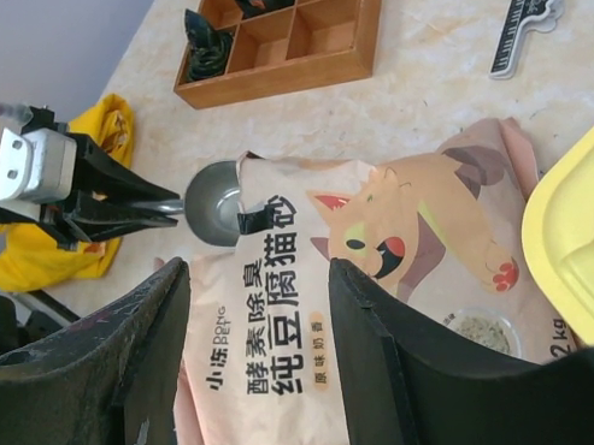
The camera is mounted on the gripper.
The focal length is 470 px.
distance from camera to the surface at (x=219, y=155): 59 centimetres.
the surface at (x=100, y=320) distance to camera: 9 centimetres.
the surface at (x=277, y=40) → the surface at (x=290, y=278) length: 38 centimetres.
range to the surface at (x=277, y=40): 61 centimetres.
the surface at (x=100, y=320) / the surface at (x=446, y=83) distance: 45 centimetres.
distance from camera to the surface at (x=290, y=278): 36 centimetres.
